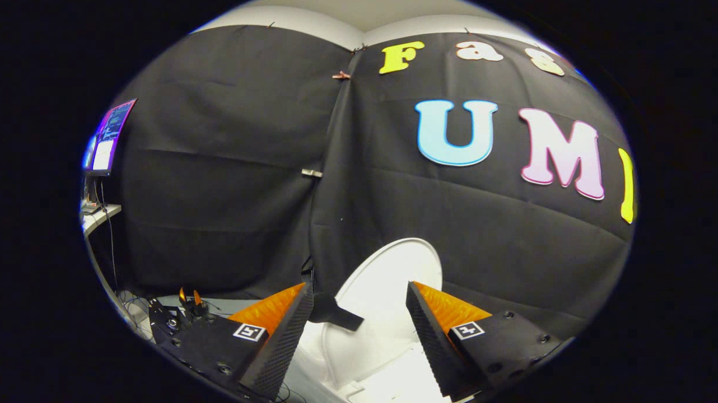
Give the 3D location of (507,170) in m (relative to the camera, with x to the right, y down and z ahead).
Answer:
(0.465, -0.119, 0.464)

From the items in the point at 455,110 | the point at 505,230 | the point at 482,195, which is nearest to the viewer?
the point at 505,230

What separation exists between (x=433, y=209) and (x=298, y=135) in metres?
0.715

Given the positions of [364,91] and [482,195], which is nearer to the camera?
[482,195]

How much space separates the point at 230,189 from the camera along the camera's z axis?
702 millimetres

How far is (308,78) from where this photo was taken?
0.793m

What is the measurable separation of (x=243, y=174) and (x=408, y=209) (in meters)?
0.718

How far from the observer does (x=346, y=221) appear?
947 mm

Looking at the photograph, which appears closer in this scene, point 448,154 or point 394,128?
point 448,154

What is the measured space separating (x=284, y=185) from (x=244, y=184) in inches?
8.01

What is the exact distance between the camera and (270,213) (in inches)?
33.41

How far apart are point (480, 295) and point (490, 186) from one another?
42.2 centimetres

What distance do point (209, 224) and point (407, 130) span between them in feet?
3.268

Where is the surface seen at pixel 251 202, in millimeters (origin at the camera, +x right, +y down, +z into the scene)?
(-495, 2, 786)

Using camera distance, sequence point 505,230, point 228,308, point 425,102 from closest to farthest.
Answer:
point 505,230 < point 425,102 < point 228,308

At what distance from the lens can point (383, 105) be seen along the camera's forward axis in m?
0.843

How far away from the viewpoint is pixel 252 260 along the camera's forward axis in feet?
2.748

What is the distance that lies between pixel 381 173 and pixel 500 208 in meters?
0.510

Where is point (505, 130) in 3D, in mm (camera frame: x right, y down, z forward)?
(491, -285, 461)

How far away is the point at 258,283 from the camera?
0.888 meters

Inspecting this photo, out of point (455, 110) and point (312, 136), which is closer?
point (455, 110)

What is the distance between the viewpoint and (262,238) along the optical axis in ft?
2.773

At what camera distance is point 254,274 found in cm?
85.8
